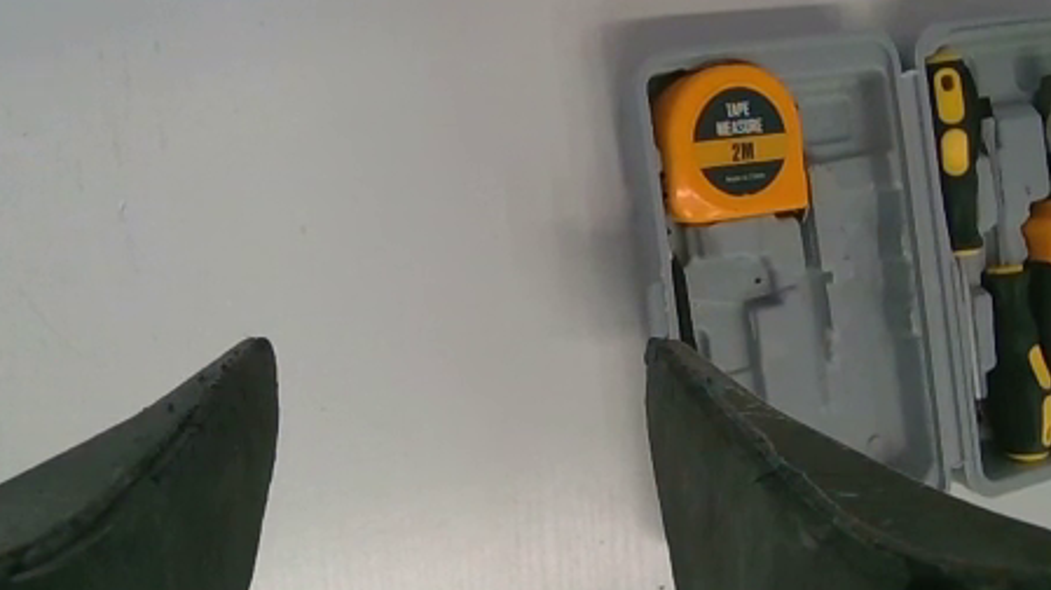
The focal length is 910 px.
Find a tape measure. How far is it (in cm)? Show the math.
Pixel: (729, 129)
Opposite edges: (720, 64), (739, 215)
Size in the image = √((739 − 720)² + (215 − 64)²) = 152 px
Real size ≈ 5.7 cm
Distance from the camera = focal length × real size / size in the image = 910 × 5.7 / 152 = 34.1 cm
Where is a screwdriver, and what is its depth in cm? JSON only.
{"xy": [1019, 387], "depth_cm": 38.6}
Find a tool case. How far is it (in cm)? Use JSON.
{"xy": [843, 310], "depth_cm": 37.1}
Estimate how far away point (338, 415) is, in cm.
32.2
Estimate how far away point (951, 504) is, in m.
0.081
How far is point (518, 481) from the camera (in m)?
0.342
